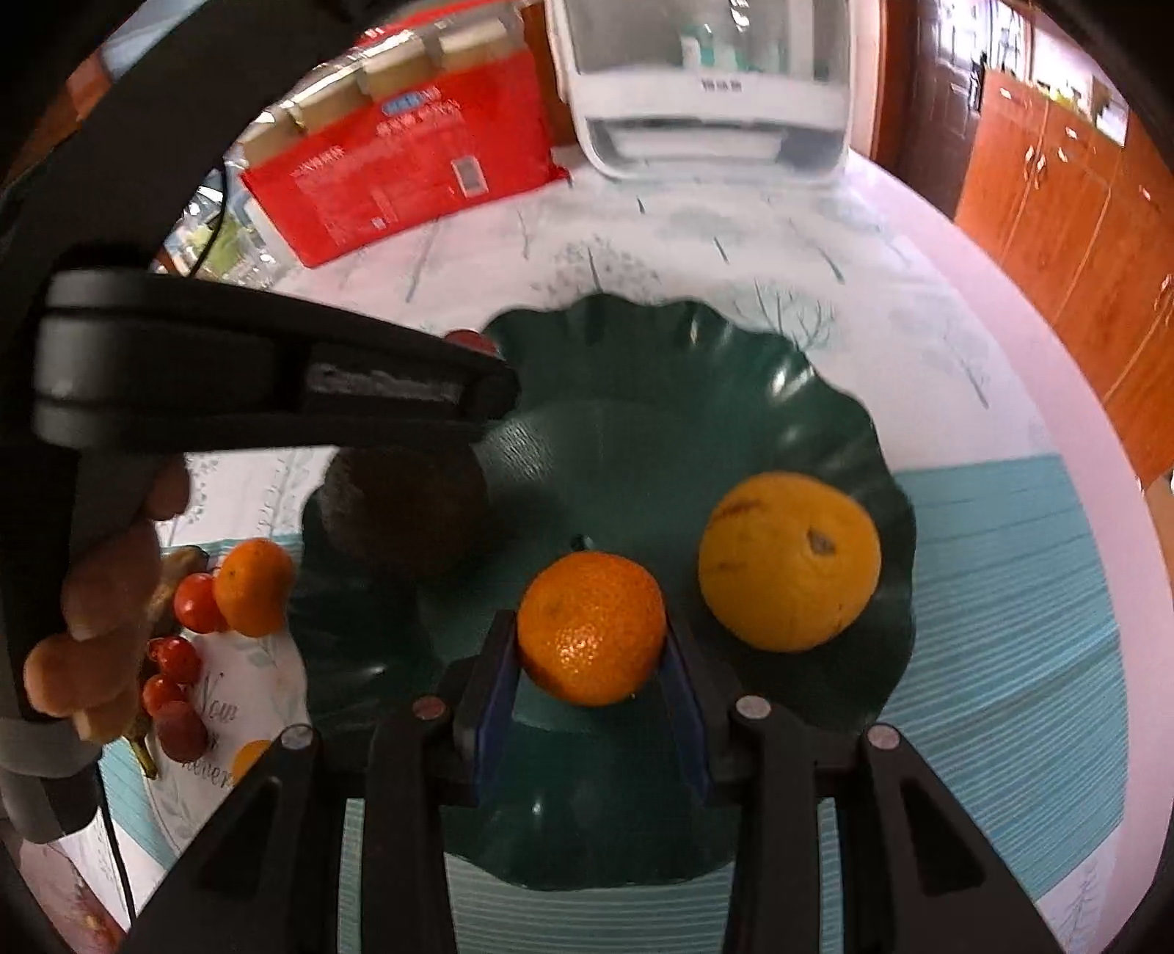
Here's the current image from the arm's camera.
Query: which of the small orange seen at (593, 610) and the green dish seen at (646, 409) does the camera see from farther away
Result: the green dish
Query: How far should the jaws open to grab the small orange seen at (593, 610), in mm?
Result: approximately 35 mm
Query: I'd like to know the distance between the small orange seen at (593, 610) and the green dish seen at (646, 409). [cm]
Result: approximately 11.4 cm
